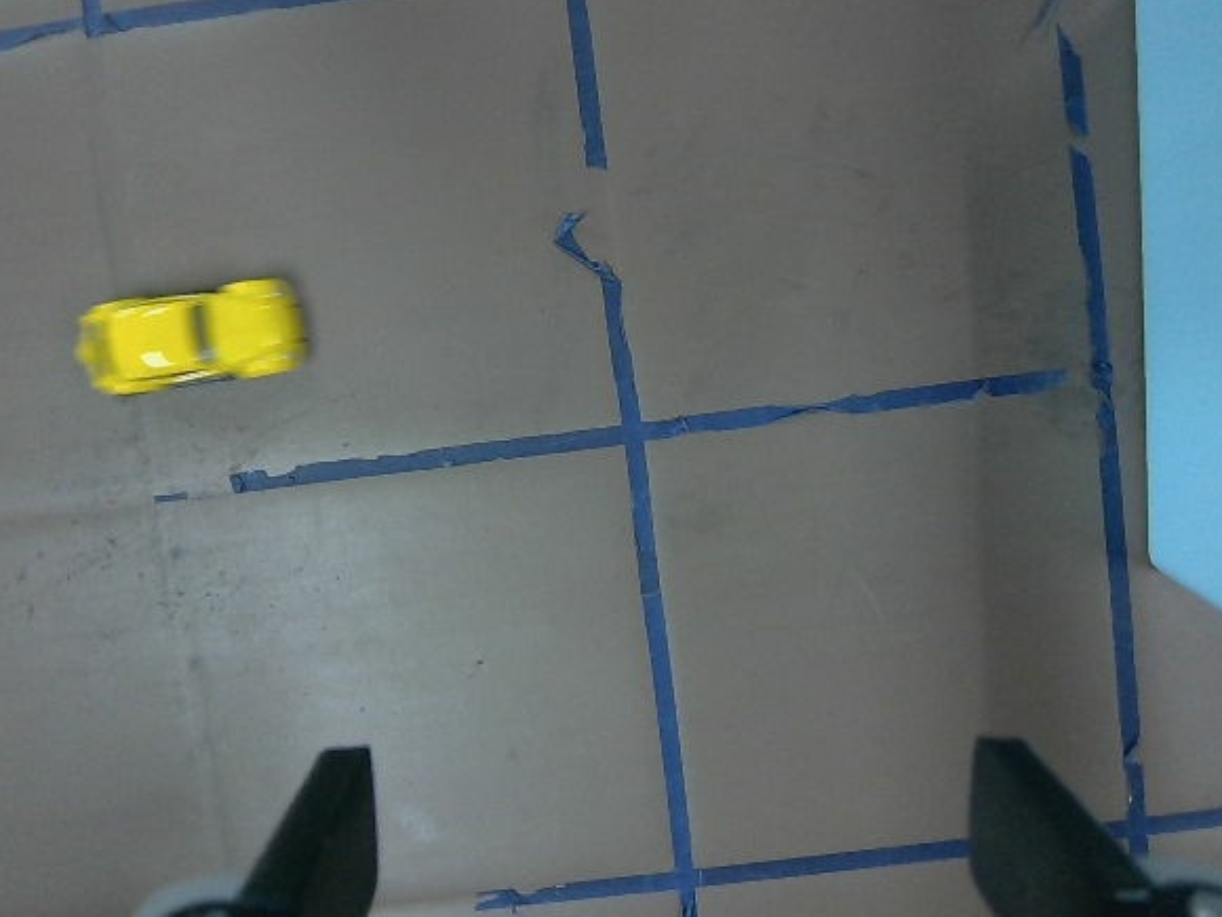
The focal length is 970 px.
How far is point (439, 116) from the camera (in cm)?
49.0
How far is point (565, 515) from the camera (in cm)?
50.6
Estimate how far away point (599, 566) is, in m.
0.508
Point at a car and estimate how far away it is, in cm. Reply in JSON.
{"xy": [241, 332], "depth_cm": 49.1}
